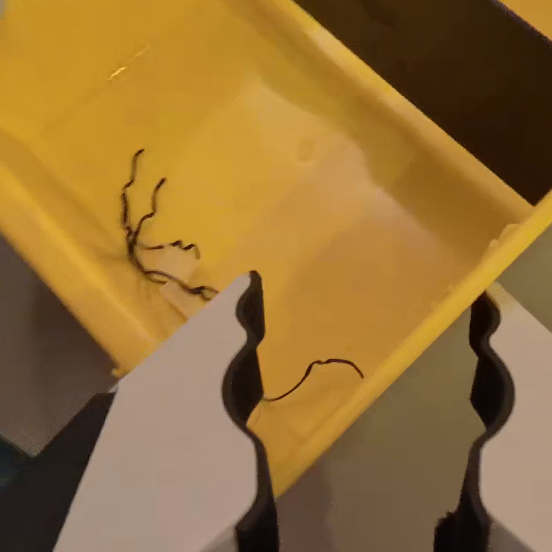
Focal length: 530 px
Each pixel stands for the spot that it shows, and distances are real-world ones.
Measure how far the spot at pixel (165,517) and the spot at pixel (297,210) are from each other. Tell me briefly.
Roughly 0.171 m.
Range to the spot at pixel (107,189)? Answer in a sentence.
It's 0.250 m away.
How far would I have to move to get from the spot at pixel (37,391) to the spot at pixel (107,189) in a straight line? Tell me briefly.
Roughly 0.092 m.
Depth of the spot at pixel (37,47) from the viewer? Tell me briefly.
About 0.239 m from the camera.
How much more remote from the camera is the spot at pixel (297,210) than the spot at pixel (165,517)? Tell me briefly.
Roughly 0.158 m.
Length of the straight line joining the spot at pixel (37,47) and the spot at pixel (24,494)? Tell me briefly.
Somewhere around 0.208 m.
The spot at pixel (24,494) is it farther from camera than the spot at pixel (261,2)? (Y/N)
N
